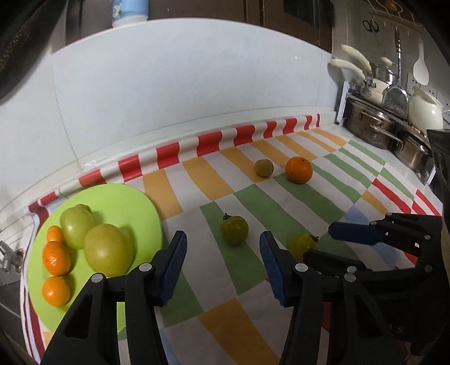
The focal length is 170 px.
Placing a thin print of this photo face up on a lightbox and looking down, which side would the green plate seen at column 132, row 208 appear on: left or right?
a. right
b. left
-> b
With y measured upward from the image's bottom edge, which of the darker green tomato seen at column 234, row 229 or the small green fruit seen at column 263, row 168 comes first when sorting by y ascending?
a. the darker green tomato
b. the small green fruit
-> a
